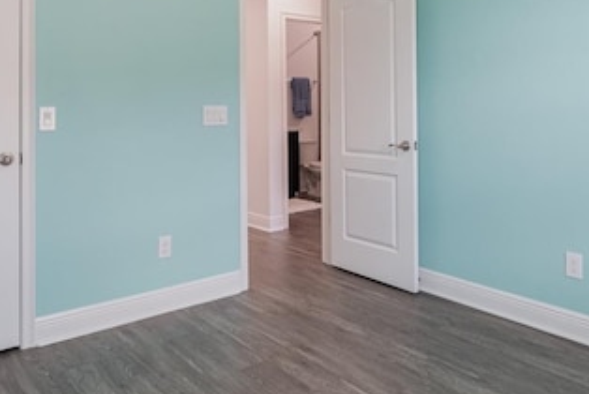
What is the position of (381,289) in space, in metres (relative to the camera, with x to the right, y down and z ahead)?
(0.58, 0.59, 3.63)

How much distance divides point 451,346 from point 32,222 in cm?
220

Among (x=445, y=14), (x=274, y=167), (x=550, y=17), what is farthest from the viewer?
(x=274, y=167)

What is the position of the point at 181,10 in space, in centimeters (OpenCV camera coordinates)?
(-69, -114, 306)

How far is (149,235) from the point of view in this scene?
3.13 metres

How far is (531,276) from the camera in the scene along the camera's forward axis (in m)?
3.03

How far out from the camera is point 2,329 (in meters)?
2.71

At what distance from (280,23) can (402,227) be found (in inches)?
104

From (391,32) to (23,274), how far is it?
8.42 ft

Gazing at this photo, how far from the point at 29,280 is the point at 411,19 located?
8.67ft

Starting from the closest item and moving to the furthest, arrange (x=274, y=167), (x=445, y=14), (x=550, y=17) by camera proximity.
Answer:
(x=550, y=17)
(x=445, y=14)
(x=274, y=167)

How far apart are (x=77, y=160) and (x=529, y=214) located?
98.1 inches

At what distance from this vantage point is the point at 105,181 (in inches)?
115

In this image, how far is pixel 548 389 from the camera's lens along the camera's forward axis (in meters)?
2.40

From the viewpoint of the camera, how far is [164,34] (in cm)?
301

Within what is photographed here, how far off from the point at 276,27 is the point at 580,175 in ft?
10.7

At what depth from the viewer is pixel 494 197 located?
124 inches

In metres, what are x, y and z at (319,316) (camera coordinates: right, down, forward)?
(0.15, 0.66, 3.18)

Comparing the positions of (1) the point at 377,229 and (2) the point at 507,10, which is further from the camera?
(1) the point at 377,229

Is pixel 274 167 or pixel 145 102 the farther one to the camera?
pixel 274 167

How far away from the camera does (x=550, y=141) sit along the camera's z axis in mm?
2835

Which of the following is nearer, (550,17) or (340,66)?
(550,17)

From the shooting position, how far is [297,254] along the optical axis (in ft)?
14.7
